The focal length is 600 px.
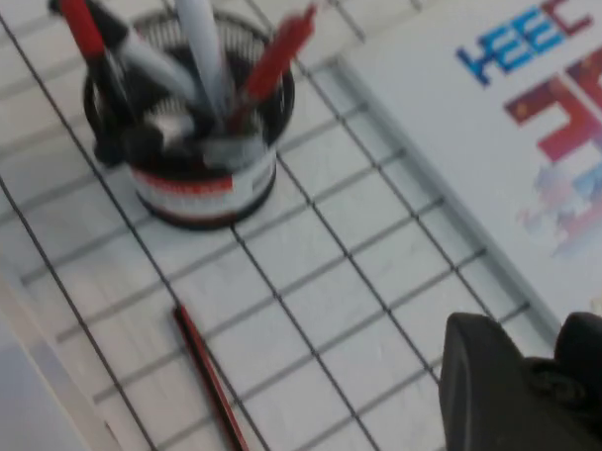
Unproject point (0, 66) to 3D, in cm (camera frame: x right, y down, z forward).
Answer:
(-18.5, -9.8, 37.2)

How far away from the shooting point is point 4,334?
26.8cm

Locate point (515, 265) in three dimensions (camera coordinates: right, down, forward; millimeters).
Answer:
(121, 23, 341)

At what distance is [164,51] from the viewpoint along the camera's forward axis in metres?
0.278

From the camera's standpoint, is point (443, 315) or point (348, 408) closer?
point (348, 408)

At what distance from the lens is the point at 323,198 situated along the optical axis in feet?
1.164

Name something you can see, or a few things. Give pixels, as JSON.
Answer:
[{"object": "black mesh pen holder", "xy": [193, 152]}]

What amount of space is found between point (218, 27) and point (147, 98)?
46mm

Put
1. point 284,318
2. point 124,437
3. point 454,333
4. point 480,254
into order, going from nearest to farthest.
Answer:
point 454,333, point 124,437, point 284,318, point 480,254

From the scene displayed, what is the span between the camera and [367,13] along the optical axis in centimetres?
40.6

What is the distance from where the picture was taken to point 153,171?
0.262 metres

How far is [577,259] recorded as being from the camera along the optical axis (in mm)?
344

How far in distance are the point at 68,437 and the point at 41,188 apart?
0.150 m

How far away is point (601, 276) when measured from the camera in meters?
0.342

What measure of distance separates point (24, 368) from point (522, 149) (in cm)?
29.5

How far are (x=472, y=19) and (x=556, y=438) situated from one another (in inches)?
14.51

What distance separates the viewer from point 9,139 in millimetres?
353

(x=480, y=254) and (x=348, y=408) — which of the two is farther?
(x=480, y=254)
